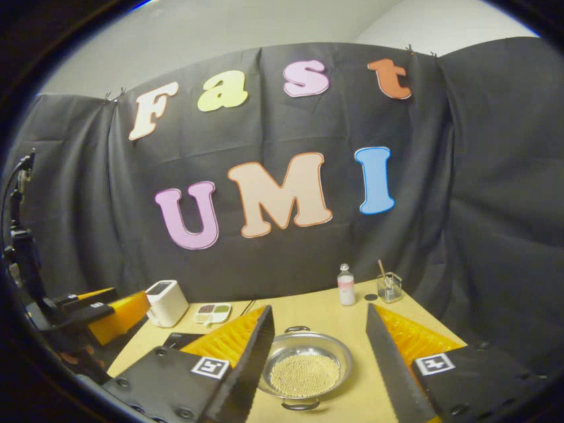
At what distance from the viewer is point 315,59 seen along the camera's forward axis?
2.476ft

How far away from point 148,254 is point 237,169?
2.083ft

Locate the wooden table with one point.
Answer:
[358,402]

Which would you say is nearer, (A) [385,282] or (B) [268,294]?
(A) [385,282]

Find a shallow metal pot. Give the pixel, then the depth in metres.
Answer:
(308, 370), 0.417 metres

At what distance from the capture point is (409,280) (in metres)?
0.880

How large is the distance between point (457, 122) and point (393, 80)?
385 mm

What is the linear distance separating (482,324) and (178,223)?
1468 mm

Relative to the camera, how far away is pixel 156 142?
2.704 feet

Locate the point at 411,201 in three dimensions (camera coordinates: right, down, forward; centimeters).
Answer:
(55.7, -5.5, 80.3)

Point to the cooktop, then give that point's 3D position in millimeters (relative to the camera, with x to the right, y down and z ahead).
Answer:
(179, 340), at (-387, 494, 556)

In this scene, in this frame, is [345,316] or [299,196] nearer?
[345,316]

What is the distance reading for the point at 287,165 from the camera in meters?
0.818

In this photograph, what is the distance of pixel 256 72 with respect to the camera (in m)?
0.773

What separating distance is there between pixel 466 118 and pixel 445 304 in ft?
3.565

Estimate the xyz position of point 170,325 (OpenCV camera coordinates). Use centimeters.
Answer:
(-49.5, 51.9, 68.9)

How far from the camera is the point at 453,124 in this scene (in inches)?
27.92

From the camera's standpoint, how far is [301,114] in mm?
793

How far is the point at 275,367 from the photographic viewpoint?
0.450m
